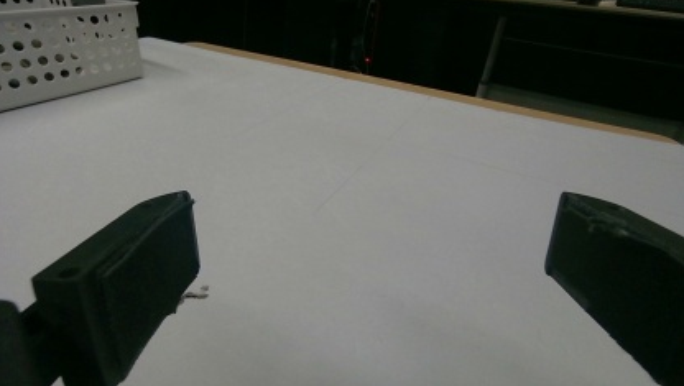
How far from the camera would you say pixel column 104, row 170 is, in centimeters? 26.1cm
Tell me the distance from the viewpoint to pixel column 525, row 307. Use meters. 0.182m
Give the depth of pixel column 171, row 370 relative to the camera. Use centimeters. 14.3cm
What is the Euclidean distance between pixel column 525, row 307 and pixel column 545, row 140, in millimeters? 239mm
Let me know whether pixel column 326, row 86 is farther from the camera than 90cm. no
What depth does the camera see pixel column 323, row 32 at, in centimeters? 163.8cm
